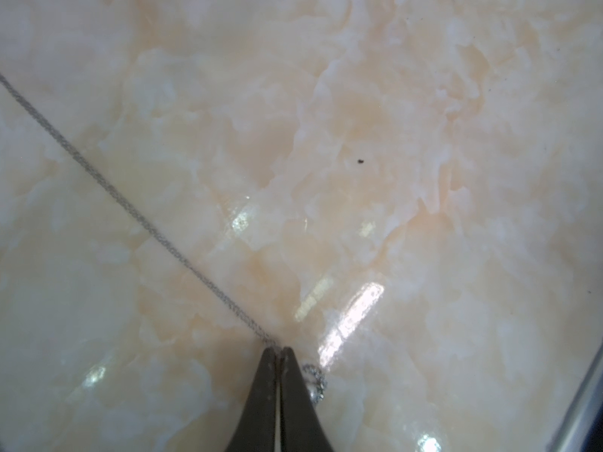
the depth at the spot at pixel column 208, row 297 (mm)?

Around 98 millimeters.

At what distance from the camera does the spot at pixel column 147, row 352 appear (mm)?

Around 91 millimeters.

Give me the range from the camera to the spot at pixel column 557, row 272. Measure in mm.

Around 131 millimeters.

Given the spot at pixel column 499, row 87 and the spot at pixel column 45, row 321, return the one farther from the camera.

The spot at pixel column 499, row 87.

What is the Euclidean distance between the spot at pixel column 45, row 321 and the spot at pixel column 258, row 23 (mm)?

Around 146 millimeters.

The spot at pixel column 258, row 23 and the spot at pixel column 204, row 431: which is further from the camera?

The spot at pixel column 258, row 23.

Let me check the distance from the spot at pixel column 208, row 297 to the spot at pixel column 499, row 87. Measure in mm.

Around 172 millimeters.

